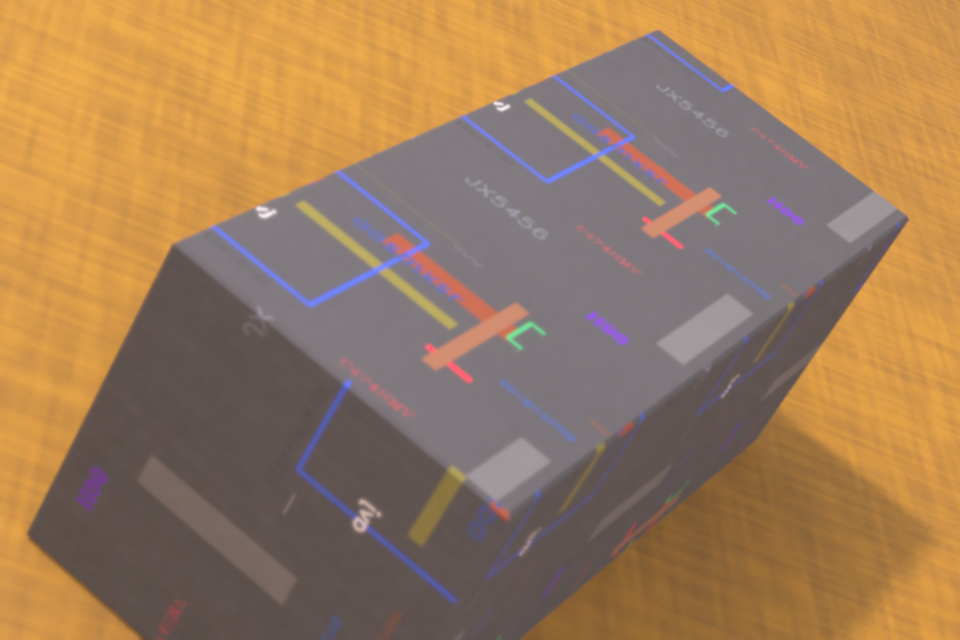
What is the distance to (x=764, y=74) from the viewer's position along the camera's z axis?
2.582ft

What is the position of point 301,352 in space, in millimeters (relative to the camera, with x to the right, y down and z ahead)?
(-30, 5, 416)

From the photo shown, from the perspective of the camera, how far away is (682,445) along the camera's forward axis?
20.13 inches

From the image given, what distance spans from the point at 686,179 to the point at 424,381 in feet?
0.416

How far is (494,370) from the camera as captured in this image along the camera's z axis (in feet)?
1.434

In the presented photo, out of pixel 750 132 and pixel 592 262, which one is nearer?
pixel 592 262

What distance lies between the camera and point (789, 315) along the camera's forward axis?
0.515 meters

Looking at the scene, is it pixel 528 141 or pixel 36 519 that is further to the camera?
pixel 528 141

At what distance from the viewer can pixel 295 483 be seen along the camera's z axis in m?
0.424

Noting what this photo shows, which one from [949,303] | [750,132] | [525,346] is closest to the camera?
[525,346]

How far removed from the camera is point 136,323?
1.415 feet

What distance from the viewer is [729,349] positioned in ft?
1.584

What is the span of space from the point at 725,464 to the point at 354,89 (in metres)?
0.146

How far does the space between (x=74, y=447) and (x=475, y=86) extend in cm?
26.6

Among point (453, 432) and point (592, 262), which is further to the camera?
point (592, 262)

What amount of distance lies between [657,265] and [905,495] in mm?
155

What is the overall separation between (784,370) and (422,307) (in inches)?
5.80

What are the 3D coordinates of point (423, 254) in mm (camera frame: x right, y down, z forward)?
(-10, -12, 457)

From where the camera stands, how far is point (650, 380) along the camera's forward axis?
0.459 meters

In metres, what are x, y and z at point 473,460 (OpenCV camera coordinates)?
(-0.001, 0.023, 0.412)

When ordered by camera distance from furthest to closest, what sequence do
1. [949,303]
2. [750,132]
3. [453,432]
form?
[949,303] > [750,132] > [453,432]

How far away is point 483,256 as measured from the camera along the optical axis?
1.529ft

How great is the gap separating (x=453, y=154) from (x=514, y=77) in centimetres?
21.4
